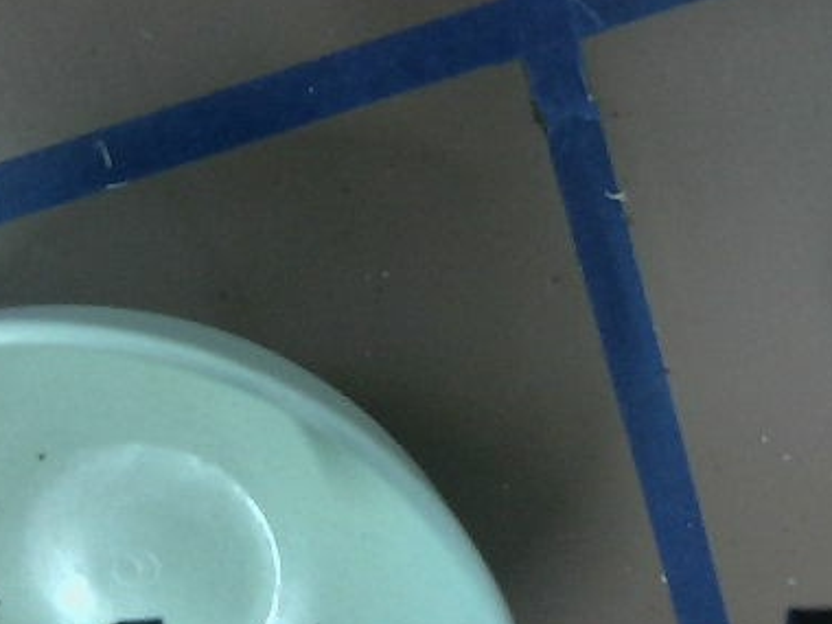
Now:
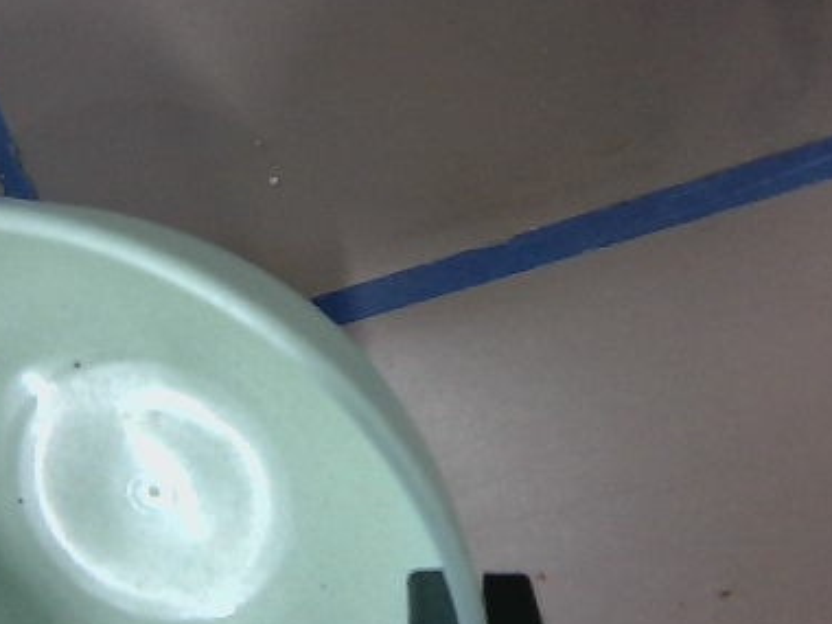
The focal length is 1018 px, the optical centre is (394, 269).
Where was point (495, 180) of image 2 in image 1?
out of view
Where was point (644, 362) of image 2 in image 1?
out of view
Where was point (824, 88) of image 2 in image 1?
out of view
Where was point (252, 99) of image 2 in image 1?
out of view
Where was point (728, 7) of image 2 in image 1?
out of view
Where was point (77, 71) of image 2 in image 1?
out of view
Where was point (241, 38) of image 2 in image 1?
out of view
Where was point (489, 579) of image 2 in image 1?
on the gripper
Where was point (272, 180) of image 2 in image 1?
out of view
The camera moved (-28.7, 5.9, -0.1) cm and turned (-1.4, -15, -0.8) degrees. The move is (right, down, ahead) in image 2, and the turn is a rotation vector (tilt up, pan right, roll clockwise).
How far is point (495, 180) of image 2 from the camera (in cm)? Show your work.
In image 1: out of view, so can't triangulate
Estimated depth ≈ 26.1 cm
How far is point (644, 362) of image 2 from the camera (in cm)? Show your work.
In image 1: out of view, so can't triangulate
Estimated depth ≈ 26.7 cm
